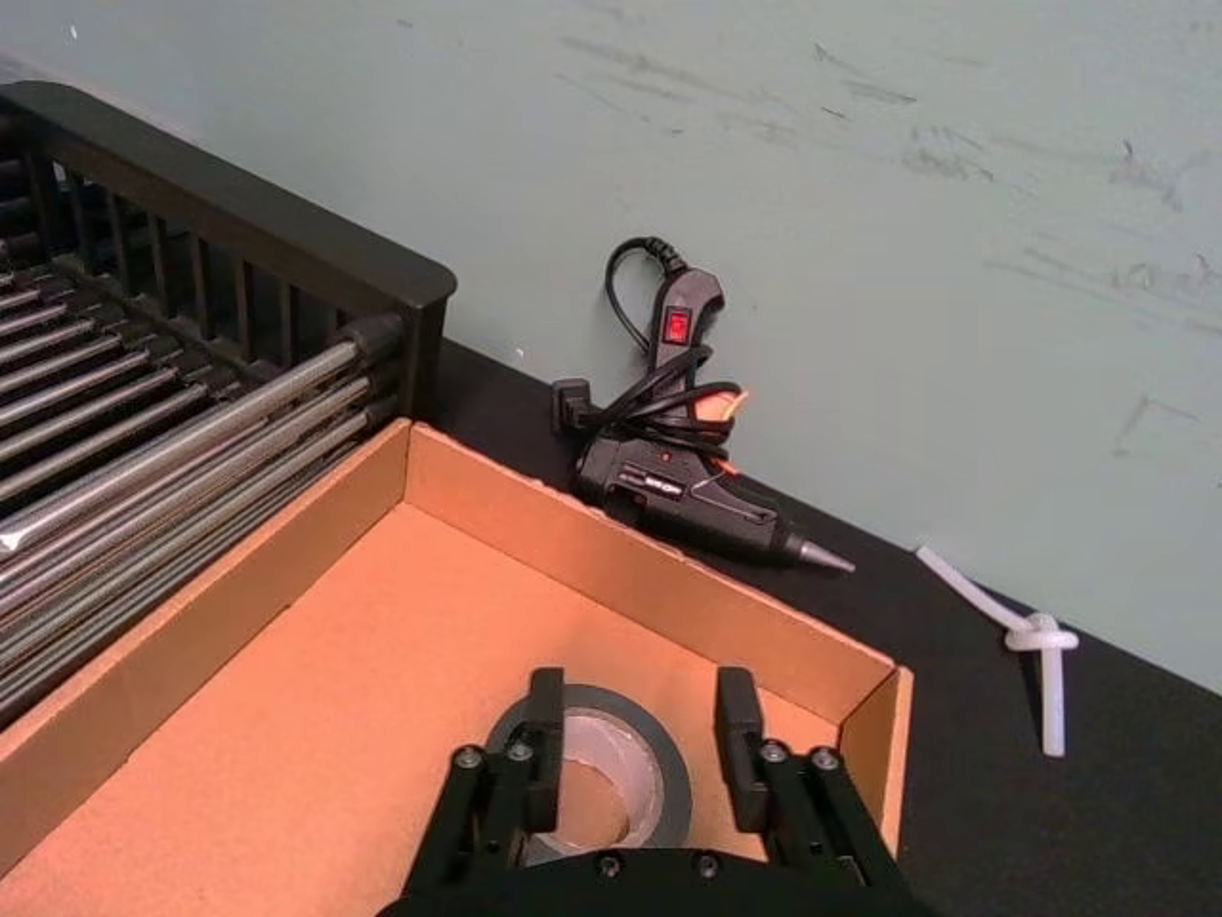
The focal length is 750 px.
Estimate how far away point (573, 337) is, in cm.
37.2
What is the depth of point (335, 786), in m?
0.213
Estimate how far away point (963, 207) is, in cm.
27.3
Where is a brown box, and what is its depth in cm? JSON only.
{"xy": [430, 574], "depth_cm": 28.0}
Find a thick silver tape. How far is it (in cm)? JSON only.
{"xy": [617, 721], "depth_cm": 22.3}
